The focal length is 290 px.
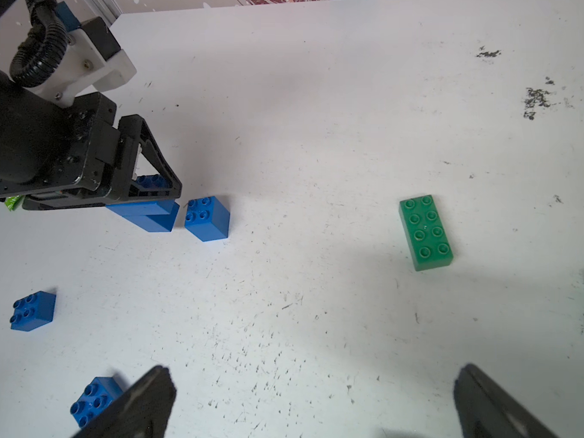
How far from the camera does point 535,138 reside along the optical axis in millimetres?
290

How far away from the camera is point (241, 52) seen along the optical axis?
507mm

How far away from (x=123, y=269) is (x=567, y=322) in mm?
449

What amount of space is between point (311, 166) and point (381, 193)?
0.306 ft

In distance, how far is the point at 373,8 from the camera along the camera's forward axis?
465 millimetres

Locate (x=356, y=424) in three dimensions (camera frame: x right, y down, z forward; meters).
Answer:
(0.053, 0.153, 0.230)

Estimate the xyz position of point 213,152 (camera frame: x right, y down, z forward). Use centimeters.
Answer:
(-10.8, -8.8, 41.3)

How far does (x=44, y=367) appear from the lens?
33.5 centimetres

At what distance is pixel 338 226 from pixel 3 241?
482 millimetres

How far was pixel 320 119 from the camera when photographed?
387 millimetres

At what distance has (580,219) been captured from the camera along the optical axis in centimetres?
24.5

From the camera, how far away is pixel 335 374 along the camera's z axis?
0.250 m

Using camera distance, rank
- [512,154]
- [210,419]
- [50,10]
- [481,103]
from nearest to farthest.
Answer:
[50,10]
[210,419]
[512,154]
[481,103]

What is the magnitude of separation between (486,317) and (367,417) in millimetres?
126

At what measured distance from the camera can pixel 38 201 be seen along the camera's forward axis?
225mm

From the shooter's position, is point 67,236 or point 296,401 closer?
point 296,401

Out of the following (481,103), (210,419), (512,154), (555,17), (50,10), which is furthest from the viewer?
(555,17)

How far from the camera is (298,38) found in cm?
48.4

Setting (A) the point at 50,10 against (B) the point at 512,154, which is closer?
(A) the point at 50,10

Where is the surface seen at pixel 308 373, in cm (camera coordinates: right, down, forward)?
(1.6, 12.7, 25.6)

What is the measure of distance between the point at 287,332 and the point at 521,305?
206mm

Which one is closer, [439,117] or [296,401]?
[296,401]
